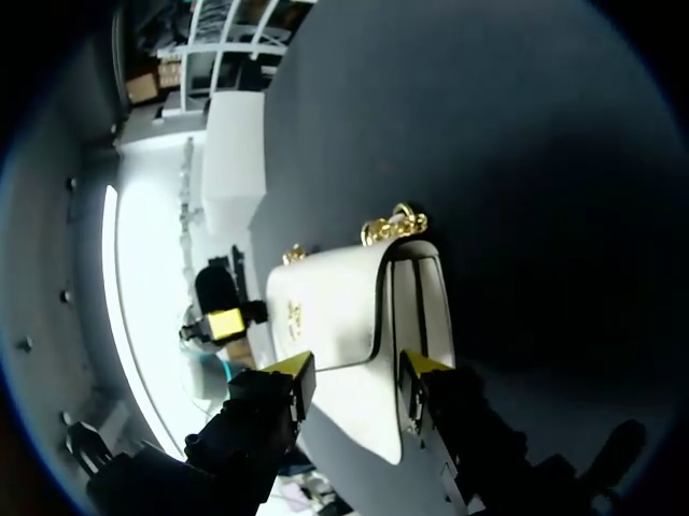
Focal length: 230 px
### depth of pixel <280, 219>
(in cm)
37.4 cm

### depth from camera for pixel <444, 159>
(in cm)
11.3 cm

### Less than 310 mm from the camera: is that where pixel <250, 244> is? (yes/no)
no

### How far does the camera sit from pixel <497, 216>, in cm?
9.4 cm

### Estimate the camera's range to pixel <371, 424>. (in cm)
11.0 cm

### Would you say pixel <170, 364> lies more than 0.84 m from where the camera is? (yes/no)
yes

